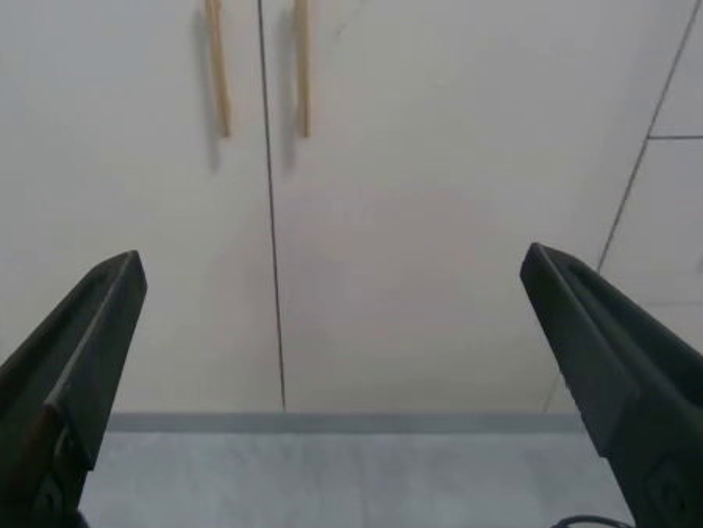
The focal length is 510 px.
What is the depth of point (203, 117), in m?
0.530
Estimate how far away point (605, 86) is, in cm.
51.2
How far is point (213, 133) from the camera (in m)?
0.541
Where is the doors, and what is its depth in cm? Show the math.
Position in the image: (427, 186)
Endpoints: (277, 206), (617, 206)
Apparent size = 617 - 277 = 340 px
Real size ~ 40.0 cm
Depth = focal length * real size / apparent size = 510 * 40.0 / 340 = 60.0 cm
